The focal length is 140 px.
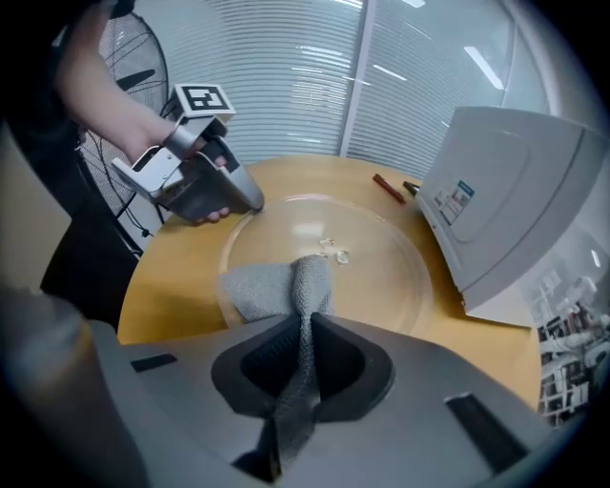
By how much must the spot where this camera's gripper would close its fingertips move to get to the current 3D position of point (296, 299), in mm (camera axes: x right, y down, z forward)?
(0, -9, 1)

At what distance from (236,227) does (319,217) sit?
12.1 cm

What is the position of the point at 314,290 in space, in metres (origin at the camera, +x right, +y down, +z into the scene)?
(0.007, 0.038, 0.113)

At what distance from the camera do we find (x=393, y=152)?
61.4cm

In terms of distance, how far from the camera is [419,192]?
283 mm

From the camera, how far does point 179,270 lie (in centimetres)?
13.1

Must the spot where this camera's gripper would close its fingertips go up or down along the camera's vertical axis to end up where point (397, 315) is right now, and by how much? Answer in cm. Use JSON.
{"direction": "down", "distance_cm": 2.3}

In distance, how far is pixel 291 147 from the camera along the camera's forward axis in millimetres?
572

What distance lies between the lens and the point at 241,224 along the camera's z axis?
0.609 feet

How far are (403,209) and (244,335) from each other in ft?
1.20

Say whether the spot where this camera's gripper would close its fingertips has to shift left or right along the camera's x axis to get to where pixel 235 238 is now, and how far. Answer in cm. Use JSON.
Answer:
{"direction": "left", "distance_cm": 7.9}

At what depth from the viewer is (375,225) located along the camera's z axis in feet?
0.74

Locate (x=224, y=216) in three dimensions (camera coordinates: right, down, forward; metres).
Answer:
(-0.121, -0.039, 0.197)

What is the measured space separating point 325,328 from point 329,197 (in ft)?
0.73

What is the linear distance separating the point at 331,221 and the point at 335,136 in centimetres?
56.9

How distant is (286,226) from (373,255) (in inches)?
4.89

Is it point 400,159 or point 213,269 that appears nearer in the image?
point 213,269

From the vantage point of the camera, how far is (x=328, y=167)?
0.41m

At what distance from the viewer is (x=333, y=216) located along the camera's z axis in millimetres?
224

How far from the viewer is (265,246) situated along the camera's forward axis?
0.17m

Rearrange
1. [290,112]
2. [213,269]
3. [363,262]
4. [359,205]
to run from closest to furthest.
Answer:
[213,269]
[363,262]
[359,205]
[290,112]

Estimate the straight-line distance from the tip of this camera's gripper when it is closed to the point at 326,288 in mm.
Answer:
32

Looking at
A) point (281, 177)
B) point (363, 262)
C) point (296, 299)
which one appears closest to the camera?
point (296, 299)

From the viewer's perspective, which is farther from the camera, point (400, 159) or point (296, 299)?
point (400, 159)

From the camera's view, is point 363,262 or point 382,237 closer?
point 363,262

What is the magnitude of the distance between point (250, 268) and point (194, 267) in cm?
7.1

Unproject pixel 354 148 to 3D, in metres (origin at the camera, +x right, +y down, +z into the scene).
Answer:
(0.230, -0.453, 0.597)
